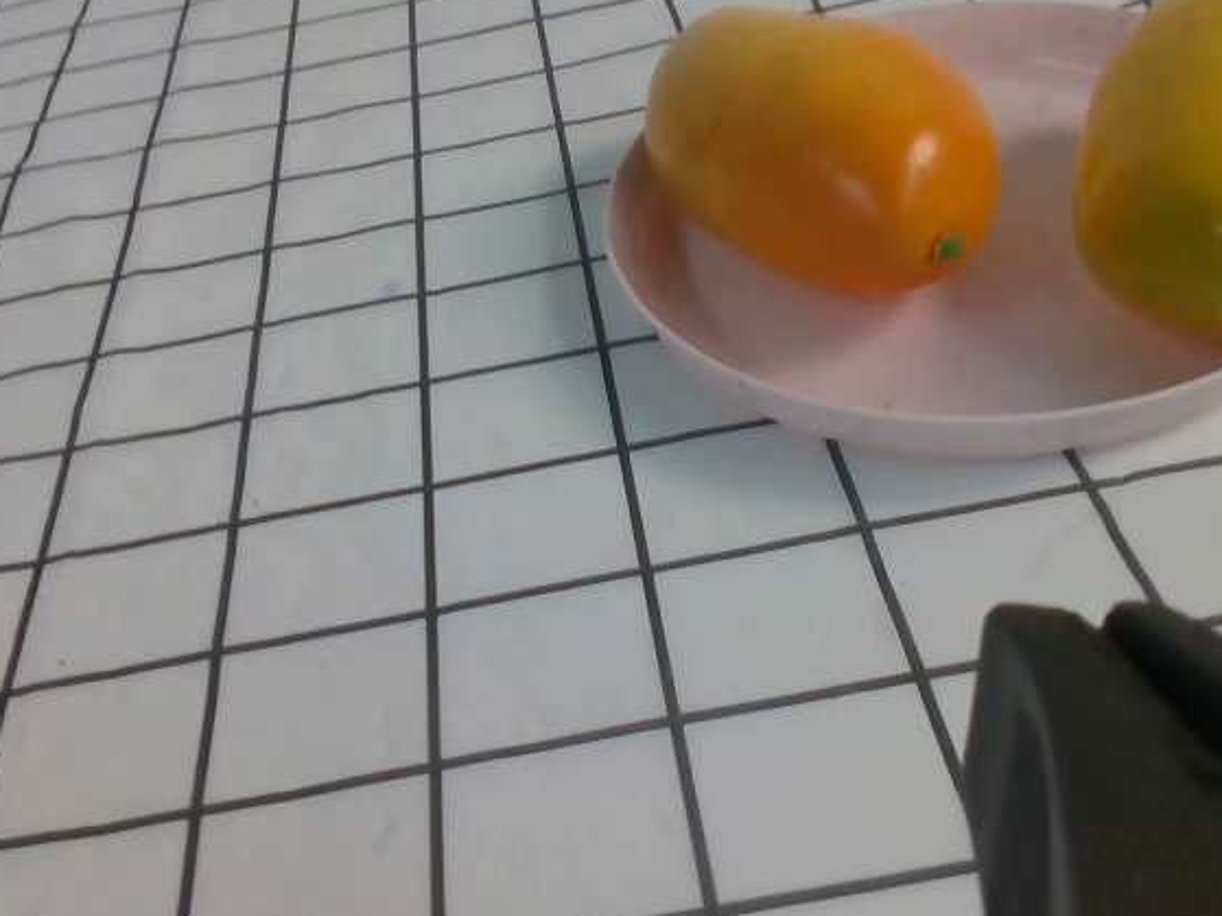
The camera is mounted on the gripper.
Question: Can I get the width of the fruit at (816,138)? Reply in plain English.
Answer: In reality, the fruit at (816,138) is 0.064 m wide.

Question: From where this photo was taken, how far away is the pink plate at (1006,361)? Reply in plain English.
Answer: The pink plate at (1006,361) has a depth from the camera of 0.305 m.

